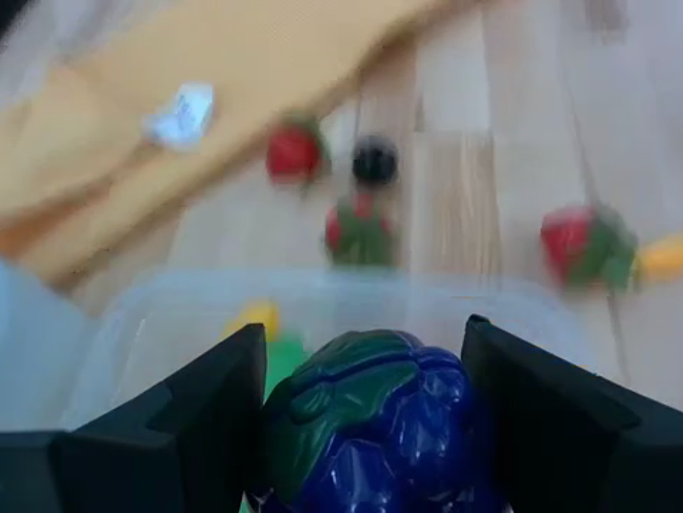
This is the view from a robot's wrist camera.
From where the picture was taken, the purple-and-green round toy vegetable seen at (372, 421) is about 8 centimetres away.
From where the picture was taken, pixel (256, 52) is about 32 centimetres away.
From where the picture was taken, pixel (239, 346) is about 9 centimetres away.
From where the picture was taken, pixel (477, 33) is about 31 centimetres away.
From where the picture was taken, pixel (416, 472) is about 7 centimetres away.
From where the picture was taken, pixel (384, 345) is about 9 centimetres away.
